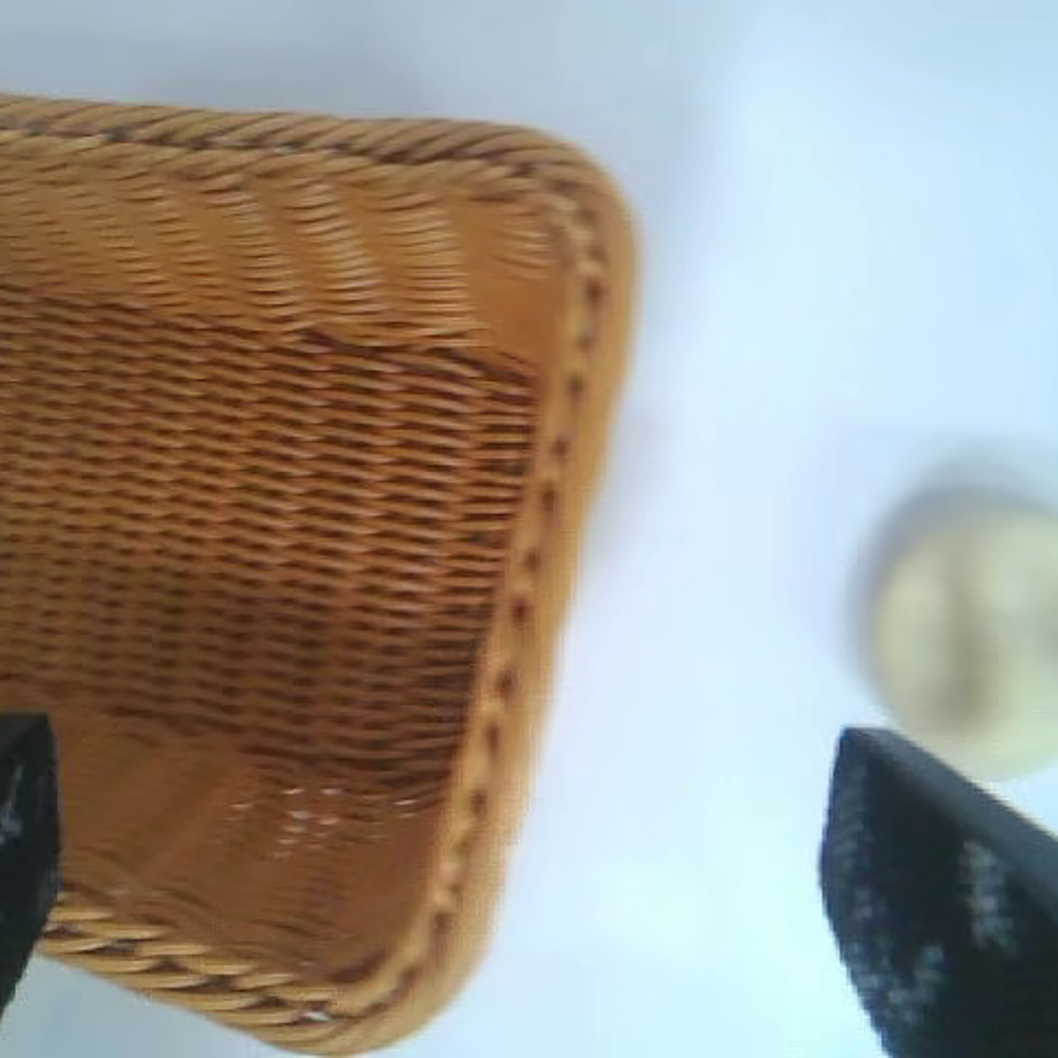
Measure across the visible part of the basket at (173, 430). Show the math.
Physical size ≈ 19.4 cm
Edges: (124, 984), (185, 111)
Size in the image = √((185 − 124)² + (984 − 111)²) = 875 px
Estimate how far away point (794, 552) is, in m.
0.29
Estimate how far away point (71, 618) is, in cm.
34.6
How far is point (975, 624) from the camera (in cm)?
27.6
